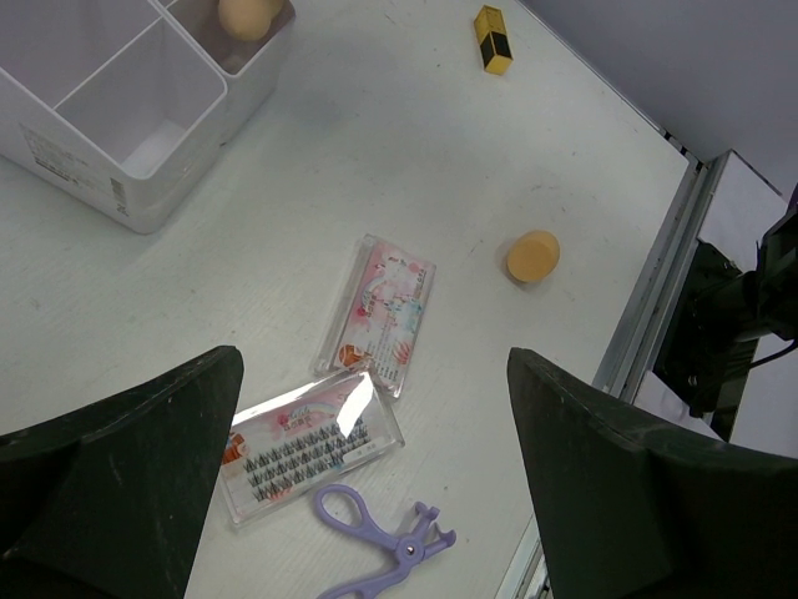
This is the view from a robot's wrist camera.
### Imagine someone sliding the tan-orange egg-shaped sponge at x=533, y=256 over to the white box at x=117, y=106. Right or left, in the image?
Left

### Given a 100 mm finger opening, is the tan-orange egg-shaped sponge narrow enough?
Yes

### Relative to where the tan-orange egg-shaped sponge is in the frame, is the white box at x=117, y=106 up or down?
Up

